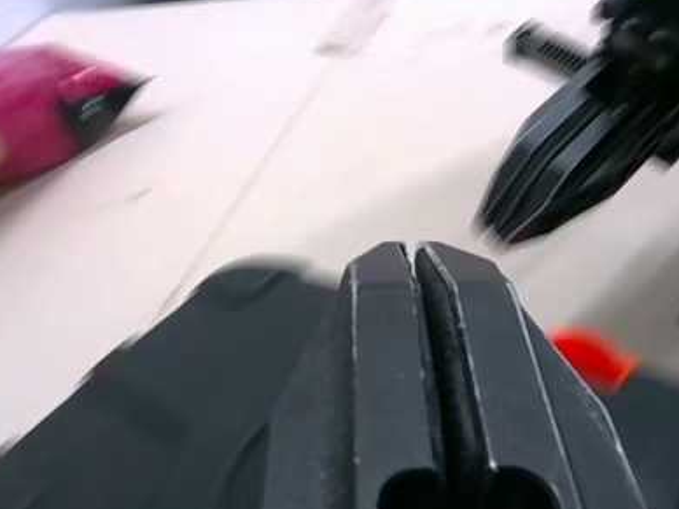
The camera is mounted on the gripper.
Seen from the camera, of the point at <48, 116> and the point at <609, 139> the further one is the point at <48, 116>.
The Euclidean distance from the point at <46, 74> to the point at <321, 376> measures four hundred sixty-four millimetres.
Of the point at <279, 438> and the point at <193, 233>, the one in front from the camera's view is the point at <279, 438>.
The point at <321, 376> sits sixty-seven millimetres from the camera.
In camera coordinates, the point at <46, 74> has a depth of four hundred seventy millimetres.
